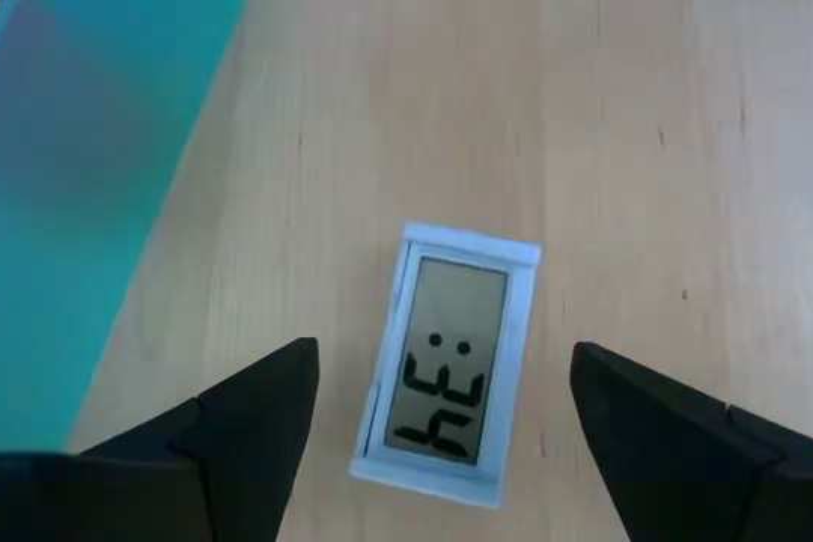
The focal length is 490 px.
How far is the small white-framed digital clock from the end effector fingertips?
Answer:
0.013 m
